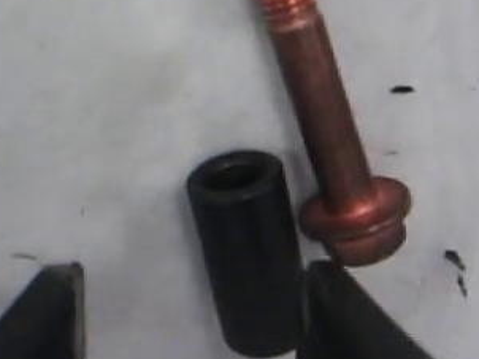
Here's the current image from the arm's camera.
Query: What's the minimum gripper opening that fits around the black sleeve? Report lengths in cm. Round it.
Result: 2 cm
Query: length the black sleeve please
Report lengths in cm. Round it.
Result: 4 cm
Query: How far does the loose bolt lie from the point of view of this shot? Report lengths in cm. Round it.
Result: 13 cm
